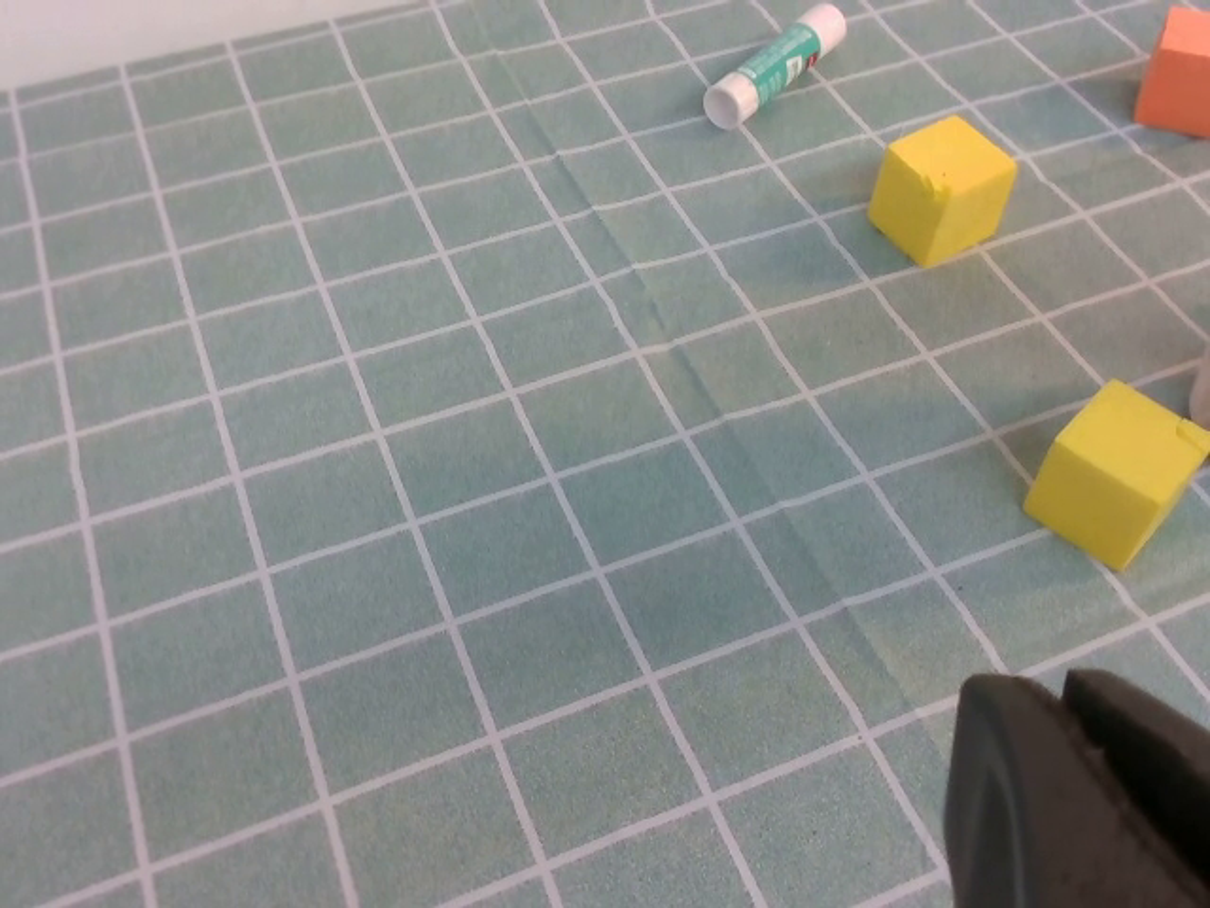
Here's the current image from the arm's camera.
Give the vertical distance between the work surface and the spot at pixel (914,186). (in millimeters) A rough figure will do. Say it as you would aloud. Twenty-nine millimetres
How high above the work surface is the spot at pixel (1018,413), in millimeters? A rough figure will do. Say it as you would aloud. Zero millimetres
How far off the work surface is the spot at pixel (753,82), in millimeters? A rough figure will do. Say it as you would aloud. Eighteen millimetres
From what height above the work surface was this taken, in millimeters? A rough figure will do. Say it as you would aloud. Three hundred three millimetres
